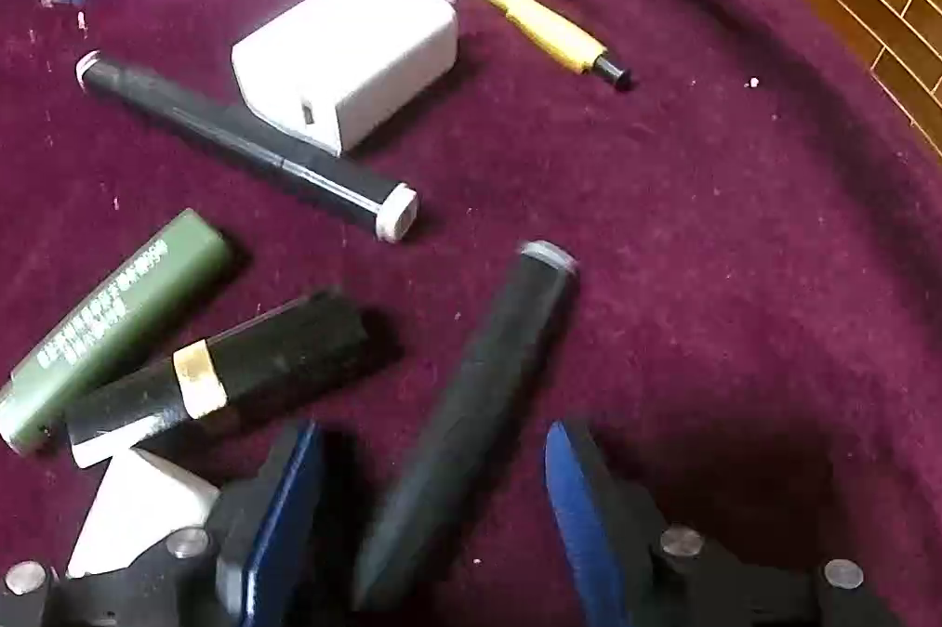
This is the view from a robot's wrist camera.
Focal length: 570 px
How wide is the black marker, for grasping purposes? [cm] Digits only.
1.5
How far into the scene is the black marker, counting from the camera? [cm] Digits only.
12.1
